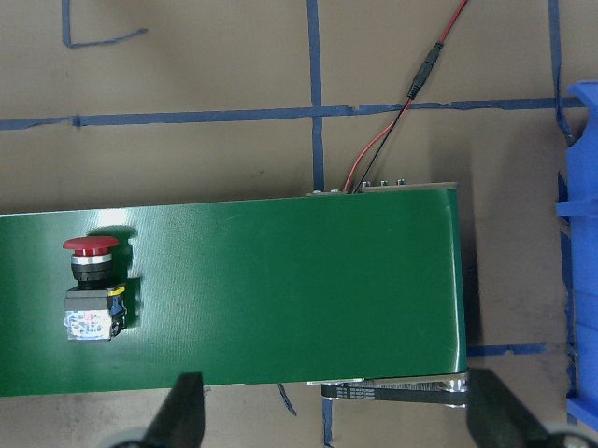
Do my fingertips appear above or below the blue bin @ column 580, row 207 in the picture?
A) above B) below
B

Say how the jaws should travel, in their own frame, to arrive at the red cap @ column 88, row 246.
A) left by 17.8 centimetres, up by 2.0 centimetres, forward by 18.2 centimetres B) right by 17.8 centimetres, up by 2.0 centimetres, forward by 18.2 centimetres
A

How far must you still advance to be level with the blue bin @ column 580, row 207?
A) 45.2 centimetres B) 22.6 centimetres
B

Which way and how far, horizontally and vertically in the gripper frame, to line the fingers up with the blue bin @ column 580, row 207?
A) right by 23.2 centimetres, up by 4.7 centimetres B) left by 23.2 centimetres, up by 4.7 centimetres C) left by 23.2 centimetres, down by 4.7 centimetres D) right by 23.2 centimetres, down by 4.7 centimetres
A

